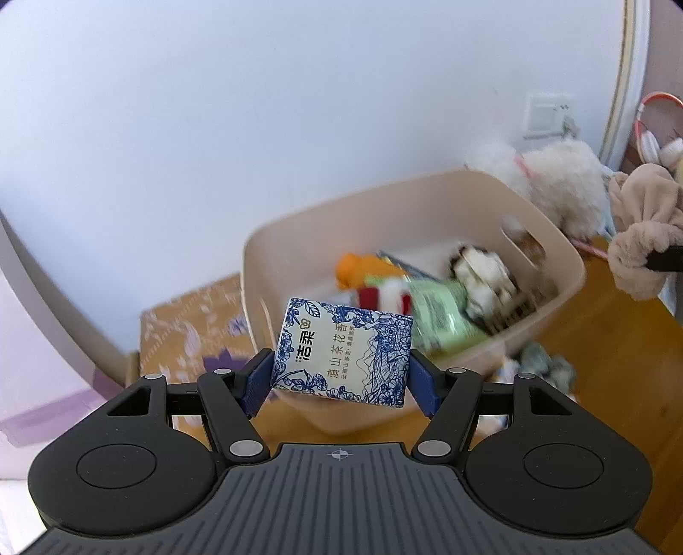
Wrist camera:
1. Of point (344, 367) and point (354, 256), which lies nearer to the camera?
Point (344, 367)
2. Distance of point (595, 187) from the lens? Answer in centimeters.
31.9 cm
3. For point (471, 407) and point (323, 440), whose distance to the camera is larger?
Point (323, 440)
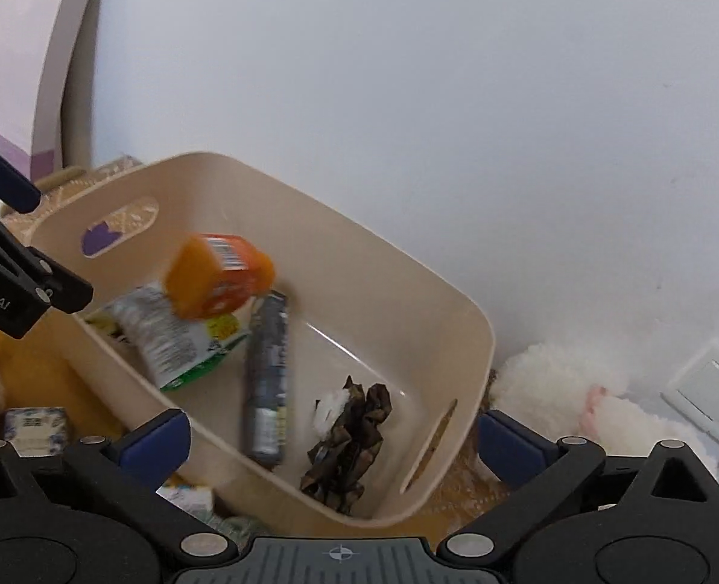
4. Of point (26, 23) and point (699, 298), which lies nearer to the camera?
Point (699, 298)
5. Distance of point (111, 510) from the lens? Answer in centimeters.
6.2 cm
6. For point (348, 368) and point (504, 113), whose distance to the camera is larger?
Point (348, 368)
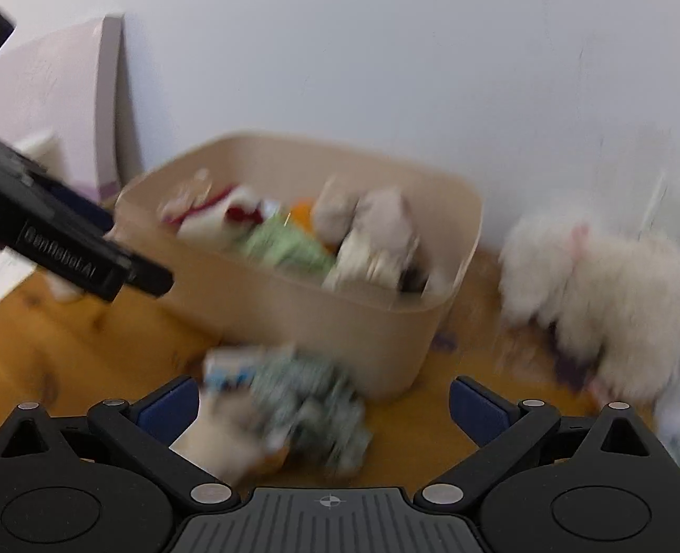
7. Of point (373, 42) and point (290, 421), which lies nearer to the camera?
Point (290, 421)
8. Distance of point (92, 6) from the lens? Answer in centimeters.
45.1 cm
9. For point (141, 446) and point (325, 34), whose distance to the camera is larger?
Point (325, 34)
